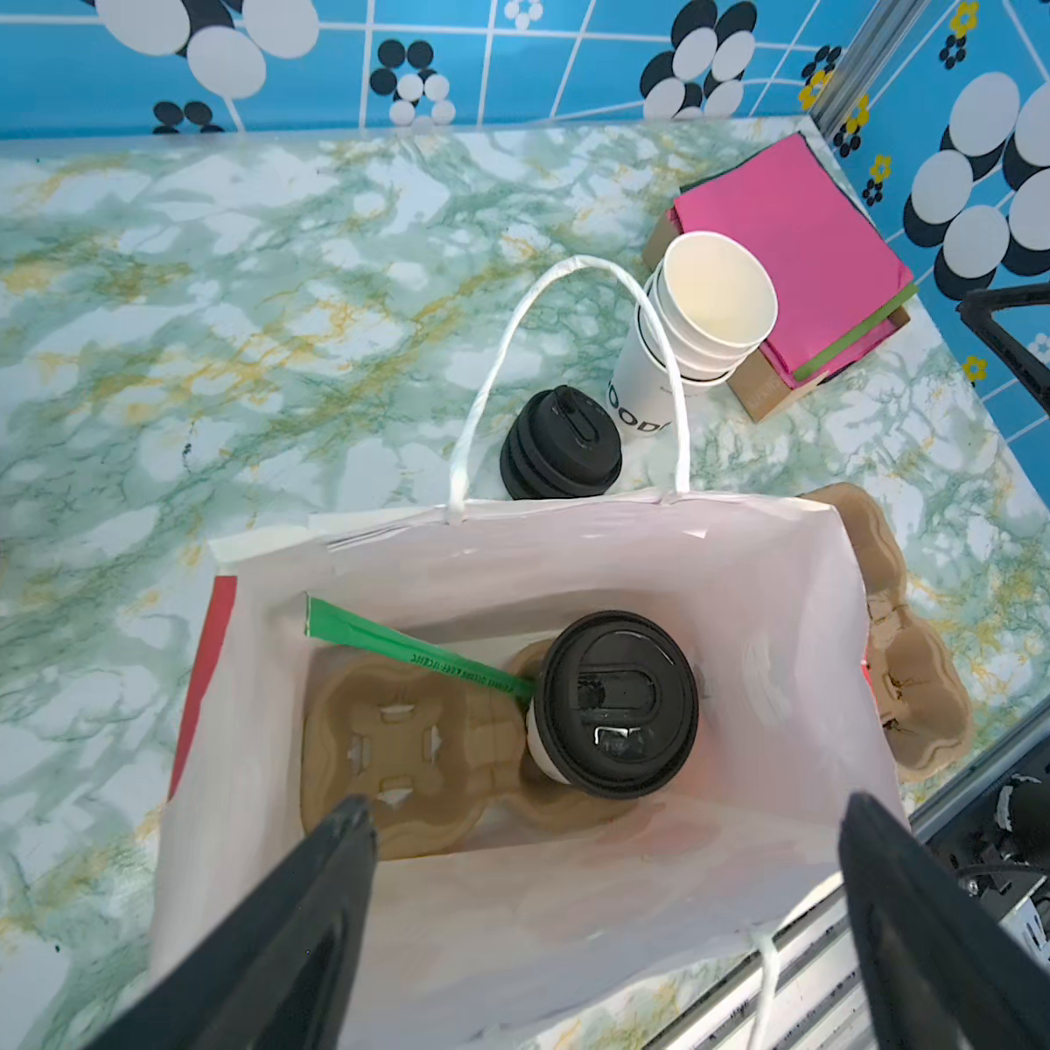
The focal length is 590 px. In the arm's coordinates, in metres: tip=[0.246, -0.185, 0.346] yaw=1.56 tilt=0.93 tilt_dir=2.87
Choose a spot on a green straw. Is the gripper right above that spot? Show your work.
Green straw: at (332, 625)
Going straight down, the gripper lands at: (431, 785)
Error right in the image ≈ -0.059 m
Error up in the image ≈ 0.057 m
Image right, in the arm's axes = (cos(yaw), sin(yaw)) = (cos(1.56), sin(1.56)) = (0.011, 1.000)
Image up, in the arm's axes = (-sin(yaw), cos(yaw)) = (-1.000, 0.011)
Move = error right · image right + error up · image up = -0.059 · (0.011, 1.000) + 0.057 · (-1.000, 0.011) = (-0.058, -0.058) m
Target = tip + move = (0.246, -0.185) + (-0.058, -0.058) = (0.188, -0.243) m
Distance to move = √((-0.058)² + (-0.058)²) = 0.082 m
Lined up (within 0.02 m)? 0.082 ≥ 0.02, so no
